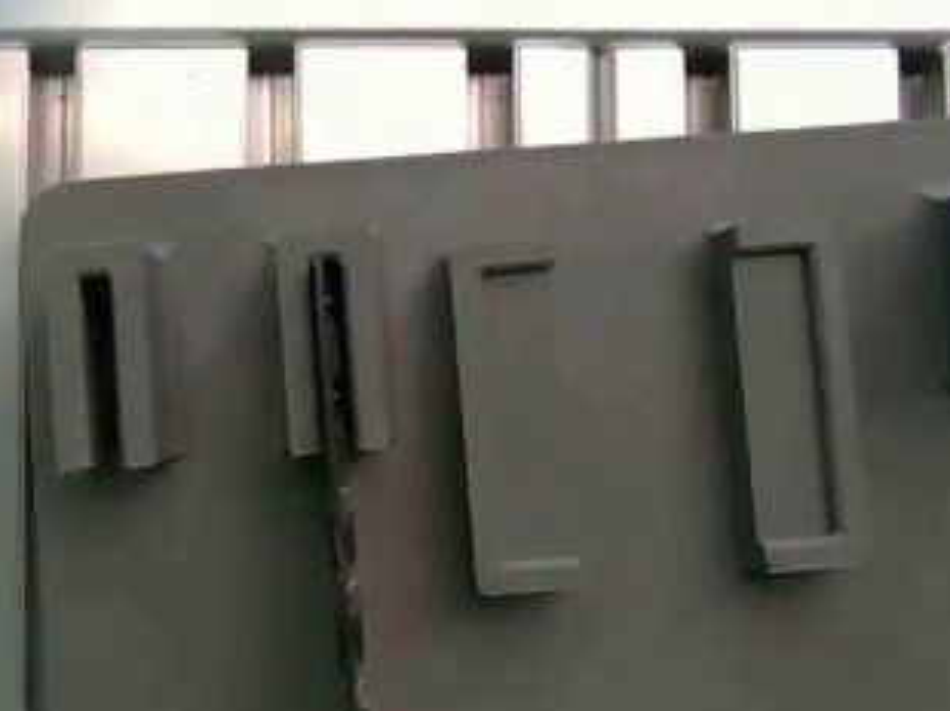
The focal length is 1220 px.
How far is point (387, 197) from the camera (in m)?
0.212
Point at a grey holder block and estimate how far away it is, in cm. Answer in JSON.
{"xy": [782, 301], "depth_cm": 20.3}
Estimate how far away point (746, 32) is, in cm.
22.1
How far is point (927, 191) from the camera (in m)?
0.213
